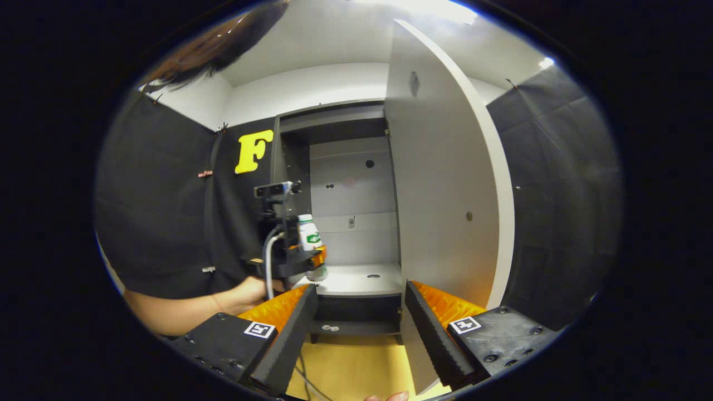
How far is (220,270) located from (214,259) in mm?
78

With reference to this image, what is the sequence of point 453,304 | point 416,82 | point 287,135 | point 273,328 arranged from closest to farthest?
point 273,328 < point 453,304 < point 416,82 < point 287,135

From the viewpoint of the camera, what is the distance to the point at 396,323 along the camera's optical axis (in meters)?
0.556

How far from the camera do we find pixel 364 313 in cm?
63.2

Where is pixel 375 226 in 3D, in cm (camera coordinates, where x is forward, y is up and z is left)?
(76.4, -10.6, -7.5)

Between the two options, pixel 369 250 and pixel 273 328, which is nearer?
pixel 273 328

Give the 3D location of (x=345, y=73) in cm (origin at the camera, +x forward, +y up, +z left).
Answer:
(104.1, 117.3, 9.9)

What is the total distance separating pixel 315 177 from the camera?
78.3cm

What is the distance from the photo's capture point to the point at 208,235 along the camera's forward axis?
737 millimetres

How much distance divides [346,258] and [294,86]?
1358 millimetres

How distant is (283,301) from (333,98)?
4.226 ft

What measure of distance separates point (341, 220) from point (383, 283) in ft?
1.177

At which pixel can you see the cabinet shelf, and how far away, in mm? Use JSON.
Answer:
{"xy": [362, 281], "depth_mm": 556}

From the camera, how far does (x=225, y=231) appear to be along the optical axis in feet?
2.598

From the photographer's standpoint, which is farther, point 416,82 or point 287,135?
point 287,135

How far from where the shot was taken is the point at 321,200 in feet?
2.555

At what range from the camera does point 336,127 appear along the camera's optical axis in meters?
0.540

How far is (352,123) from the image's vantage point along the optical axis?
0.517 m
